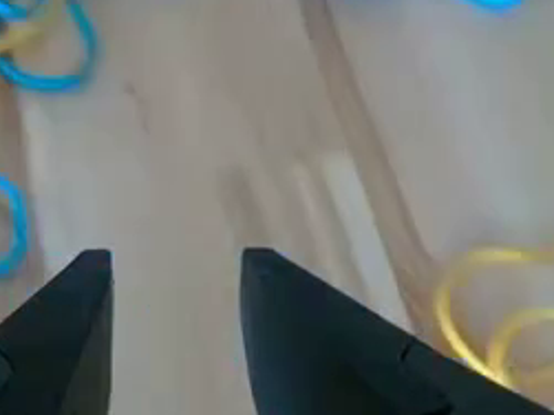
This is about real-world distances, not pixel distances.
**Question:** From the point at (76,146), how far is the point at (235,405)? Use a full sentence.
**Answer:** distance from the point at (76,146) to the point at (235,405) is roughly 75 mm

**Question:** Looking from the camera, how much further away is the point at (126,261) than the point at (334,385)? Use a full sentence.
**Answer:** With the point at (334,385) set to zero depth, the point at (126,261) sits at 97 mm.

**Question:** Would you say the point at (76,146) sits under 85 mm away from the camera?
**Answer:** no

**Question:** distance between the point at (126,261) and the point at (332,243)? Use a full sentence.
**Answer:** A string stretched from the point at (126,261) to the point at (332,243) would measure 54 mm.

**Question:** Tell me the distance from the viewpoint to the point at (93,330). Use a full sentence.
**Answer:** The camera's distance to the point at (93,330) comes out to 78 mm.

